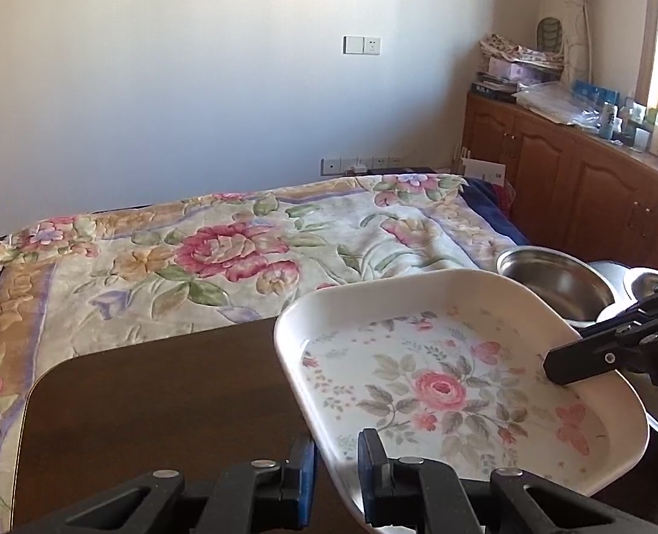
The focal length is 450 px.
1. Answer this for the image: the spot at 447,321 closer to the camera than the spot at 340,90? Yes or no?
yes
2. checking depth order, the spot at 262,128 or the spot at 72,73 nearer the camera? Answer in a sentence.
The closer one is the spot at 72,73.
3. distance from camera to the spot at 14,239? Tell me briefly.
Approximately 97 cm.
4. Distance of the spot at 340,90 relative to the spot at 447,321? Tell me briefly.
Somewhere around 182 cm.
5. Which is further into the scene, the spot at 381,430 or the spot at 551,141? Answer in a sentence.
The spot at 551,141 is the more distant one.
6. How far is the spot at 72,73 from the spot at 381,430? Answer in a sentence.
They're about 185 cm apart.
